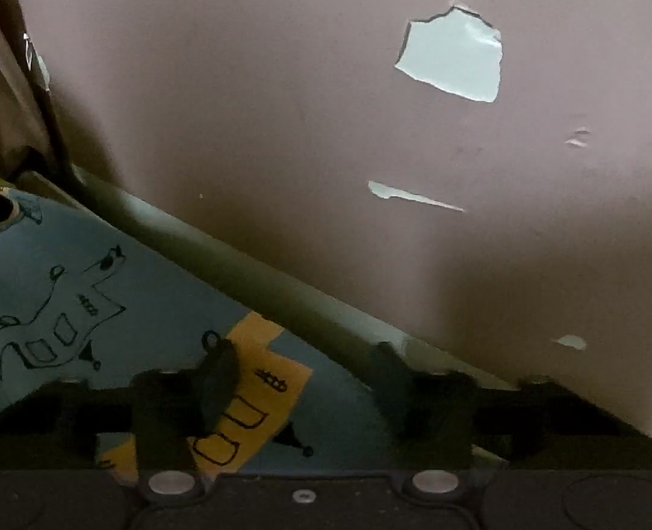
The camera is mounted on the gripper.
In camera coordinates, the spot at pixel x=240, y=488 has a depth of 5.5 centimeters.
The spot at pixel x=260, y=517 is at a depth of 4.9 centimeters.
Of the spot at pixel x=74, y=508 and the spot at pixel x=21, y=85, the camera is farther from the spot at pixel x=21, y=85.
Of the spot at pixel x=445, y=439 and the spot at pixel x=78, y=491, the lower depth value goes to the spot at pixel x=78, y=491.
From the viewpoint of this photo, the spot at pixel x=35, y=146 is 33.5 centimeters away.
